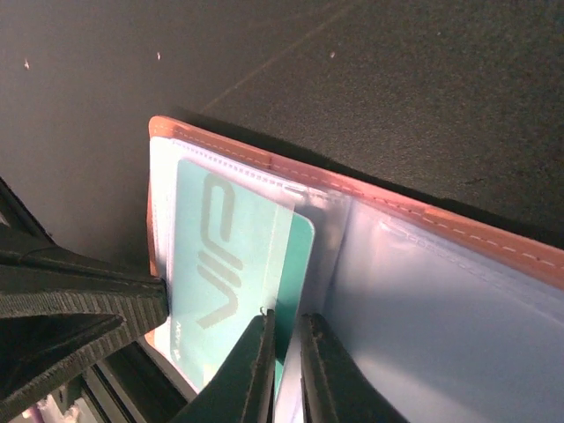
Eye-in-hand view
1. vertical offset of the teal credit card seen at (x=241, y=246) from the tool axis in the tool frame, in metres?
The gripper should go 0.021 metres up.
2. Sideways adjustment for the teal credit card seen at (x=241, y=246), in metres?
Approximately 0.013 metres left.
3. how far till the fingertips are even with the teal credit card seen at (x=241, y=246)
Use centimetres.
Roughly 1.1 centimetres ahead of the tips.
